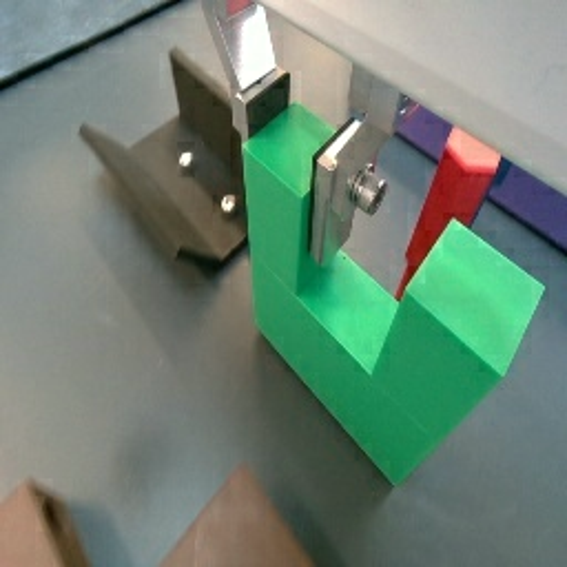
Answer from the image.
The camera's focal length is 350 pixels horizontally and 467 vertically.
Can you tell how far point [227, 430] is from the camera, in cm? 19
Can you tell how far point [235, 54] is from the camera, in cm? 12
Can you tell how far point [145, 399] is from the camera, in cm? 19
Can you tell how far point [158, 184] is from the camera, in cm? 26
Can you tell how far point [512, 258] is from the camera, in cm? 24
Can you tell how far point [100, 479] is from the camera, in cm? 17
